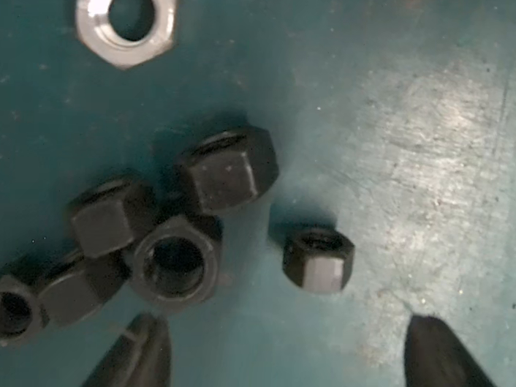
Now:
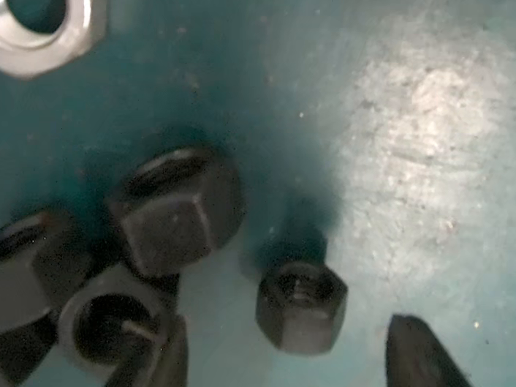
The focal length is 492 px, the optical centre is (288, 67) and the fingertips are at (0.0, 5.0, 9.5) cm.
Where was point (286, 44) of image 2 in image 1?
[308, 54]
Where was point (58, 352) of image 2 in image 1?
[129, 285]
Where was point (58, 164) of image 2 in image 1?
[133, 141]
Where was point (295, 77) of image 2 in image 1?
[315, 79]
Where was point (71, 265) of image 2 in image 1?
[146, 213]
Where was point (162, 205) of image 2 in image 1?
[219, 157]
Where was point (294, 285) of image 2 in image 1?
[312, 242]
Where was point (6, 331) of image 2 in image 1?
[100, 256]
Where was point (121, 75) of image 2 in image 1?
[186, 74]
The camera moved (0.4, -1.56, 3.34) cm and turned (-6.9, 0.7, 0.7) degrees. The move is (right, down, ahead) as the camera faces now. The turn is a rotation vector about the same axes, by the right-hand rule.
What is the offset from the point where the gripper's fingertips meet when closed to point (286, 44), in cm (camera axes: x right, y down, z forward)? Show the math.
Match in image 1: (308, 54)
Lens distortion: small
With the camera's turn undone = (308, 54) rotated by (6.9, -0.7, -0.7) degrees = (302, -6)
Shift in y = -6 - 44 = -50 px
Pixels from centre = -6 - 67 = -73 px
Depth = (focal length · move down - pixels from centre · move ahead) / shift = (492 · (-1.56) - (-73) · 3.34) / (-50) = (-767.52 - (-243.82)) / (-50) = -523.7 / (-50) = 10.5 cm
Right of the camera = (x - centre x) · depth / focal length = (286 - 288) · 10.5 / 492 = 0.0 cm
Down from the camera = (y - centre y) · depth / focal length = (44 - 67) · 10.5 / 492 = -0.5 cm
Offset = (right, down, depth) - fingertips = (0.0, -0.5, 10.5) - (0.0, 5.0, 9.5) = (0.0, -5.5, 1.0) cm
Between the fingers? no
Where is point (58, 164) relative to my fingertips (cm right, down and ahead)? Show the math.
Match in image 1: (133, 141)
Lens distortion: small
With the camera's turn undone = (133, 141) rotated by (6.9, -0.7, -0.7) degrees = (129, 83)
Shift in y = 83 - 164 = -81 px
Pixels from centre = 83 - 67 = 16 px
Depth = (focal length · move down - pixels from centre · move ahead) / shift = (492 · (-1.56) - 16 · 3.34) / (-81) = (-767.52 - 53.44) / (-81) = -820.96 / (-81) = 10.1 cm
Right of the camera = (x - centre x) · depth / focal length = (58 - 288) · 10.1 / 492 = -4.7 cm
Down from the camera = (y - centre y) · depth / focal length = (164 - 67) · 10.1 / 492 = 2.0 cm
Offset = (right, down, depth) - fingertips = (-4.7, 2.0, 10.1) - (0.0, 5.0, 9.5) = (-4.7, -3.0, 0.6) cm
Between the fingers? no
